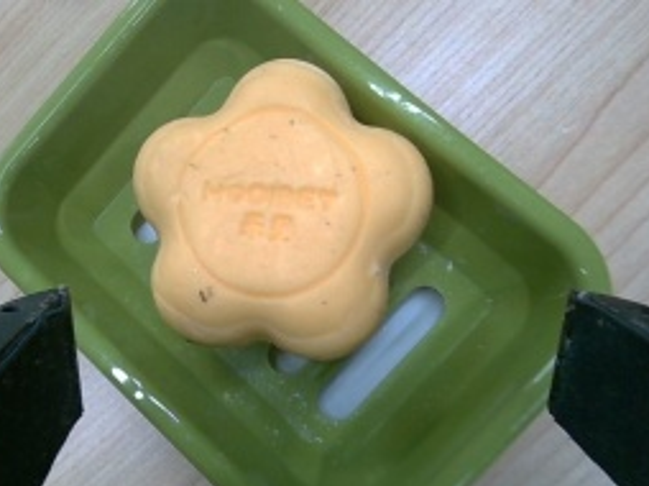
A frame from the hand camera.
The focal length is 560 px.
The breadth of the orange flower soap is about 5.7 cm.
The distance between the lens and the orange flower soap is 10.9 cm.
